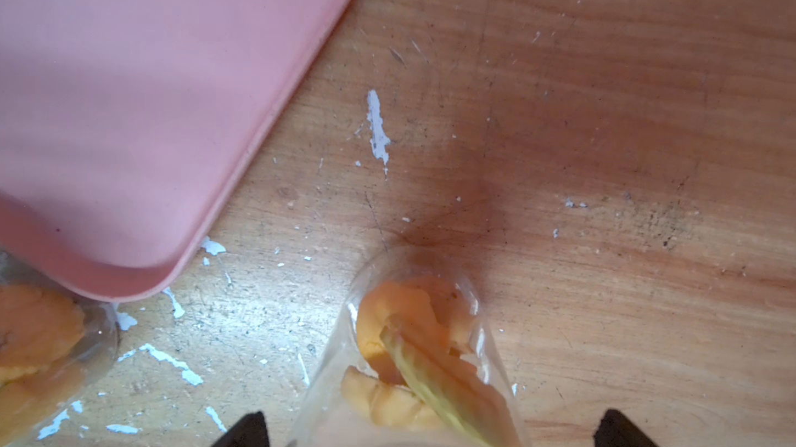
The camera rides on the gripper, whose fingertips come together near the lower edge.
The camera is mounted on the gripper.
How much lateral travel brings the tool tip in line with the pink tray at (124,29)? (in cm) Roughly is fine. left 12 cm
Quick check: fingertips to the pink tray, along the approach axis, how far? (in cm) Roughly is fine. 10 cm
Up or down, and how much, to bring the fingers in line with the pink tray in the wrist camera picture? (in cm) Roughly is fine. up 9 cm
